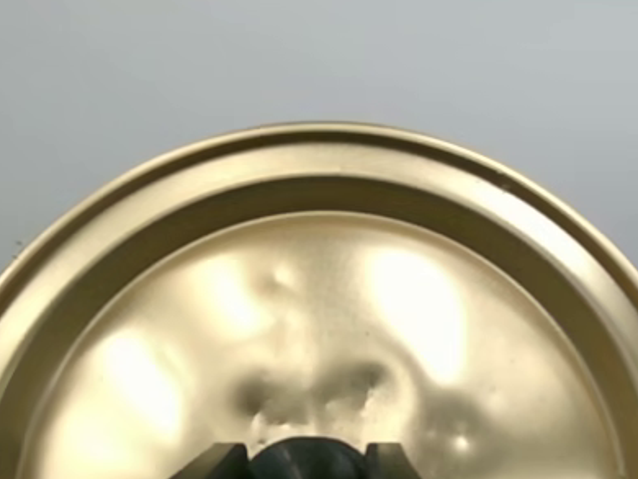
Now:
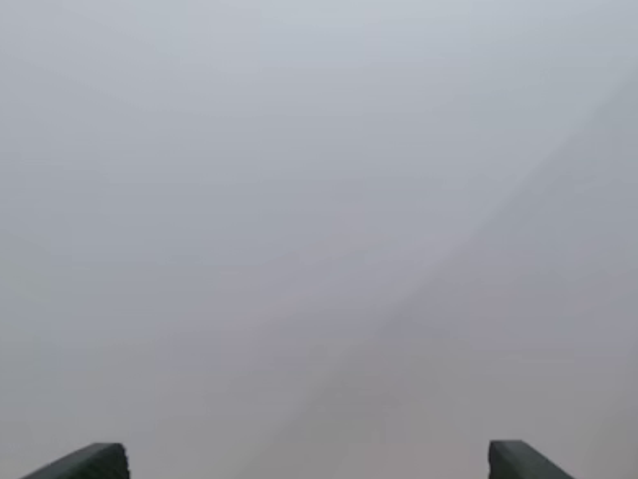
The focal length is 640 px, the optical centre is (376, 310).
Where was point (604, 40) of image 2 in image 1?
out of view
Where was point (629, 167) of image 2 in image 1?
out of view
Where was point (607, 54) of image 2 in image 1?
out of view
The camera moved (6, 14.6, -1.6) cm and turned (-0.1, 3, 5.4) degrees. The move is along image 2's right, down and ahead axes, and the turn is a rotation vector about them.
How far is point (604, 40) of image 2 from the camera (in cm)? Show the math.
Same point in image 1: out of view, so can't triangulate
Depth by eye ≈ 58.5 cm
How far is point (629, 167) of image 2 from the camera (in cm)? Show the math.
Same point in image 1: out of view, so can't triangulate
Depth by eye ≈ 62.4 cm
